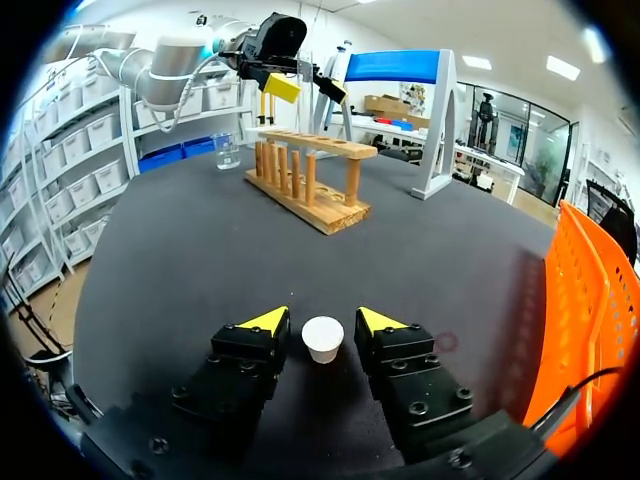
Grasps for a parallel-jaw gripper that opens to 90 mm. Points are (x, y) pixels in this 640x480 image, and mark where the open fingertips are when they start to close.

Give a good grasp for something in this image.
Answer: [[284, 346], [358, 347]]

